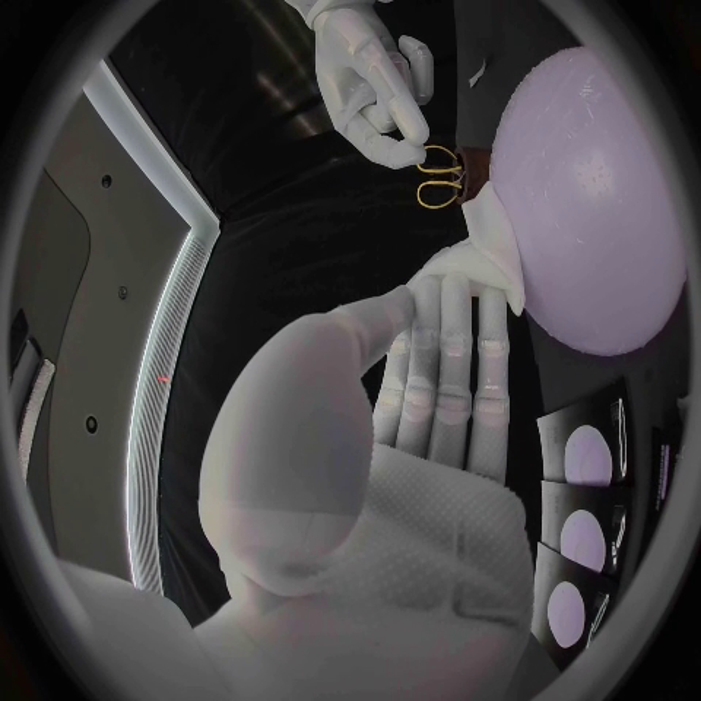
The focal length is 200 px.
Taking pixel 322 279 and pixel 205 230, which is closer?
pixel 322 279

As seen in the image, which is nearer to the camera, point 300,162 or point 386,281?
point 386,281

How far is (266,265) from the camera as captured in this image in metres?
0.978

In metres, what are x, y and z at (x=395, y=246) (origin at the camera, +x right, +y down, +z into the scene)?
(0.170, -0.343, 0.742)

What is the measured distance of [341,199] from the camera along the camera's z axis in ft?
3.010

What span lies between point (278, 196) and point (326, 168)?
362 mm

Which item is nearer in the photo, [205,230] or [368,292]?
[368,292]

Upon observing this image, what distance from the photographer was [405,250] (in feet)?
2.362

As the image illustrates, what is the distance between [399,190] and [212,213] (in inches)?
58.17

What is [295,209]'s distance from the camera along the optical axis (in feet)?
3.346

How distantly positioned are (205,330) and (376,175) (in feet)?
4.079

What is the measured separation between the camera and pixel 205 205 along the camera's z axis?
45.29 inches

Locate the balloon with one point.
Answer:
(592, 192)

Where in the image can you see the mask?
(489, 256)

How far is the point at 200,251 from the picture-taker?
1213mm

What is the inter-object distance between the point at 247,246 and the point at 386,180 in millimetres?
898

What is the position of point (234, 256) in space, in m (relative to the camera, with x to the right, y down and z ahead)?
(-0.794, -0.518, 1.131)

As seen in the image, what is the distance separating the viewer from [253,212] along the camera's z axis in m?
1.192

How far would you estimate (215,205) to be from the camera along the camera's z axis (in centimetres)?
123.0

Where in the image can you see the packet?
(587,456)
